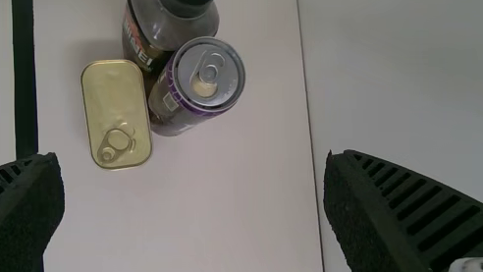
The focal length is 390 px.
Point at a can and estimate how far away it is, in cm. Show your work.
Pixel: (199, 84)
Endpoints: (176, 52), (208, 118)
Size in pixels = √((208 - 176)² + (118 - 52)²) = 73 px
Physical size ≈ 5.1 cm
Distance = focal length × physical size / size in pixels = 390 × 5.1 / 73 = 27.2 cm
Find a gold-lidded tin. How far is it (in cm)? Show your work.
Pixel: (113, 86)
Endpoints: (109, 60), (124, 167)
Size in pixels = √((124 - 109)² + (167 - 60)²) = 108 px
Physical size ≈ 9.9 cm
Distance = focal length × physical size / size in pixels = 390 × 9.9 / 108 = 35.8 cm
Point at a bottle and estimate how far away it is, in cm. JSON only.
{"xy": [172, 11], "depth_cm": 27.1}
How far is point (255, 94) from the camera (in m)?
0.452
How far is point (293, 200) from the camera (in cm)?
45.2
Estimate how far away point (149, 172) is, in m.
0.401
